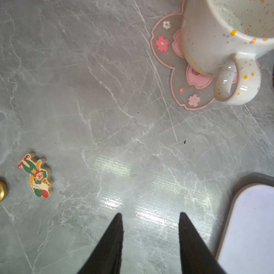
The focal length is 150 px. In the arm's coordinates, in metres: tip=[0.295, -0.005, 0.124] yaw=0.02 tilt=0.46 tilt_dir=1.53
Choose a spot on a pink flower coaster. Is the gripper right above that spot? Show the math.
Pink flower coaster: at (165, 47)
Spot straight below the gripper: (149, 173)
Error right in the picture: about 0.020 m
Error up in the picture: about 0.156 m
Picture right, in the arm's axes = (cos(yaw), sin(yaw)) = (cos(0.02), sin(0.02)) = (1.000, 0.020)
Picture up, in the arm's axes = (-sin(yaw), cos(yaw)) = (-0.020, 1.000)
Move = error right * picture right + error up * picture up = 0.020 * (1.000, 0.020) + 0.156 * (-0.020, 1.000) = (0.017, 0.156) m
New position = tip + move = (0.295, -0.005) + (0.017, 0.156) = (0.312, 0.151) m
Length of the move = sqrt(0.017^2 + 0.156^2) = 0.157 m
Lined up (within 0.02 m)? 0.157 >= 0.02, so no
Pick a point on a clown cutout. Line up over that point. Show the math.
Clown cutout: at (36, 175)
Spot straight below the gripper: (149, 173)
Error right in the picture: about -0.145 m
Error up in the picture: about 0.000 m
Picture right, in the arm's axes = (cos(yaw), sin(yaw)) = (cos(0.02), sin(0.02)) = (1.000, 0.020)
Picture up, in the arm's axes = (-sin(yaw), cos(yaw)) = (-0.020, 1.000)
Move = error right * picture right + error up * picture up = -0.145 * (1.000, 0.020) + 0.000 * (-0.020, 1.000) = (-0.145, -0.003) m
New position = tip + move = (0.295, -0.005) + (-0.145, -0.003) = (0.150, -0.008) m
Length of the move = sqrt((-0.145)^2 + (-0.003)^2) = 0.145 m
Lined up to begin with (within 0.02 m)? 0.145 >= 0.02, so no
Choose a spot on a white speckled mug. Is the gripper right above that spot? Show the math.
White speckled mug: at (233, 35)
Spot straight below the gripper: (149, 173)
Error right in the picture: about 0.057 m
Error up in the picture: about 0.115 m
Picture right, in the arm's axes = (cos(yaw), sin(yaw)) = (cos(0.02), sin(0.02)) = (1.000, 0.020)
Picture up, in the arm's axes = (-sin(yaw), cos(yaw)) = (-0.020, 1.000)
Move = error right * picture right + error up * picture up = 0.057 * (1.000, 0.020) + 0.115 * (-0.020, 1.000) = (0.055, 0.116) m
New position = tip + move = (0.295, -0.005) + (0.055, 0.116) = (0.350, 0.111) m
Length of the move = sqrt(0.055^2 + 0.116^2) = 0.128 m
Lined up (within 0.02 m)? 0.128 >= 0.02, so no
